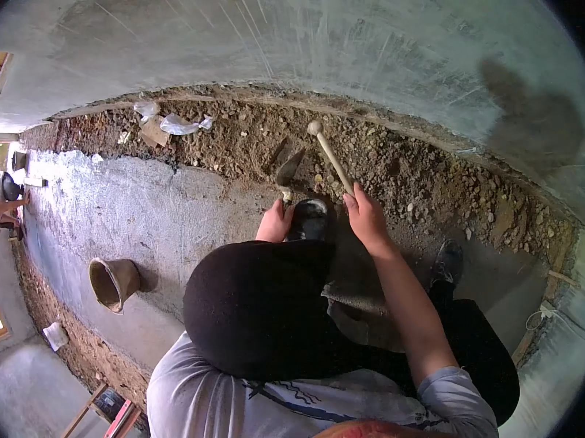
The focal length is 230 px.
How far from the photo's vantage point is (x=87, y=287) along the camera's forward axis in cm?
87.9

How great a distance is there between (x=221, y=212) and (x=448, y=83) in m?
0.72

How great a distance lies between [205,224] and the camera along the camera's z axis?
2.431 feet

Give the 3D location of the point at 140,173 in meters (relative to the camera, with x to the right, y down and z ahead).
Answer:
(-0.614, -0.191, 0.753)

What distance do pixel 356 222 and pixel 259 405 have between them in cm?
39.5

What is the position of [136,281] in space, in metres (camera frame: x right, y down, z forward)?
(-0.670, 0.275, 0.779)

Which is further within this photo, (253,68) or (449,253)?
(449,253)

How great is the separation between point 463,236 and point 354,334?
20.58 inches

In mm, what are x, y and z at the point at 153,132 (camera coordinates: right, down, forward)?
(-539, -345, 717)

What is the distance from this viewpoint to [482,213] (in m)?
0.62

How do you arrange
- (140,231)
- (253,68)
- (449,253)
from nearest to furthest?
(253,68)
(449,253)
(140,231)

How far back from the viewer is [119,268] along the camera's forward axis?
26.28 inches

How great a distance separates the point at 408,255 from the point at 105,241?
1.31 metres

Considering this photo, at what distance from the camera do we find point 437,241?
0.65 meters

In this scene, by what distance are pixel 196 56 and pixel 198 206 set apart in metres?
0.50

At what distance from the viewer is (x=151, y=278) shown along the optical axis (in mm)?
806

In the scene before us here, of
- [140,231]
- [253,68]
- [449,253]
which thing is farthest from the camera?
[140,231]

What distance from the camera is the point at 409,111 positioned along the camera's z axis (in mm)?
462

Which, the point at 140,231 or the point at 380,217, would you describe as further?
the point at 140,231

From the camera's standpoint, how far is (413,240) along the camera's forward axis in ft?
2.19

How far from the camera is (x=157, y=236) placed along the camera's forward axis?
775mm

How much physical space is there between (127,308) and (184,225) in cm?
62.7
